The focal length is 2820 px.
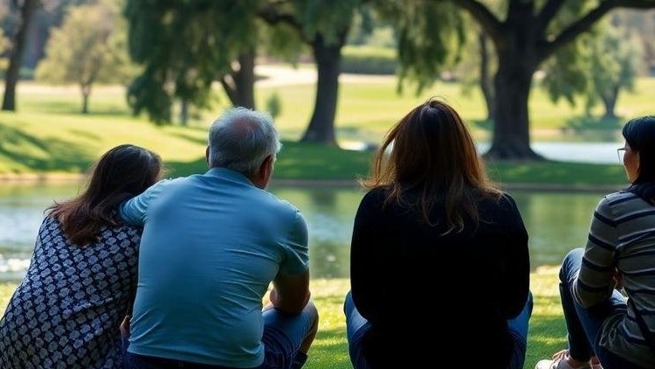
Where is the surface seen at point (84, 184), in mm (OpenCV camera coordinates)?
(-1014, 2, 11792)

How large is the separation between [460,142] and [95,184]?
5.68 ft

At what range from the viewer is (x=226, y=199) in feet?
35.2

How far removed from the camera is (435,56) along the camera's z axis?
74.3m

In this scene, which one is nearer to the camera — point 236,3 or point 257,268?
point 257,268

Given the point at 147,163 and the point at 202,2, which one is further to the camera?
the point at 202,2

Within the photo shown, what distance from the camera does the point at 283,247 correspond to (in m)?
10.8

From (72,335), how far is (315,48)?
2636 inches

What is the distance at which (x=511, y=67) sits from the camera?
69.7m

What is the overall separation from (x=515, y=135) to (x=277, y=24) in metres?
7.48

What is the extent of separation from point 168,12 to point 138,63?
5.28 ft

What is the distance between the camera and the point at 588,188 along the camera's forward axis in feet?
203

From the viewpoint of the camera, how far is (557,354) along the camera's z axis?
12478 mm

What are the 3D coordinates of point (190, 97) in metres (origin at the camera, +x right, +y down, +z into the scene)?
(-3.35, -2.13, 69.23)

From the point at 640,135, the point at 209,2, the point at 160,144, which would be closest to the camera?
the point at 640,135

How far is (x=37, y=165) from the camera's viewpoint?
6887cm

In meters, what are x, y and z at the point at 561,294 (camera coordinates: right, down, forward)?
(0.98, 0.46, 11.82)

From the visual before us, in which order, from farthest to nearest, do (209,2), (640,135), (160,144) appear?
(160,144)
(209,2)
(640,135)

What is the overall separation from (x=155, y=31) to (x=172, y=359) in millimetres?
56591

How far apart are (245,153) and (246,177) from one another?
13cm

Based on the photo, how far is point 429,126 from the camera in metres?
10.4

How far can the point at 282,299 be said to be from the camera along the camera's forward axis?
11.4m
